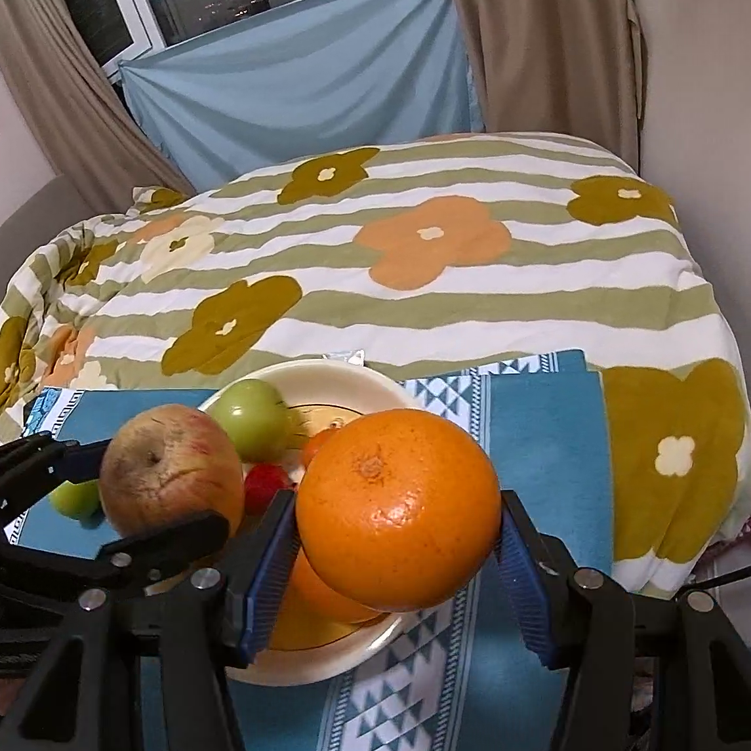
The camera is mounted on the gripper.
Thinking about the small red fruit at column 263, row 481, would the teal cloth at column 449, row 715 need to go farther away from the camera or closer to the camera to end up in the same spot?
A: closer B: farther
Answer: B
Depth from the camera, the bowl at column 325, row 392 as reference: is the dimpled orange tangerine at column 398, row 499 farther or closer?
A: closer B: farther
Answer: A
To get to the blue cloth at column 358, row 63, which way along the depth axis does the small red fruit at column 263, row 481 move, closer to the camera or farther from it?
A: farther B: closer
Answer: A
Is the dimpled orange tangerine more than 1 inch in width?
A: Yes B: No
Answer: A
What horizontal direction, left or right, takes the dimpled orange tangerine to the small red fruit at column 263, row 481 in this picture?
A: right B: left
Answer: B
To end up at the teal cloth at column 449, row 715, should the small red fruit at column 263, row 481 be nudged left or right?
A: right B: left
Answer: A
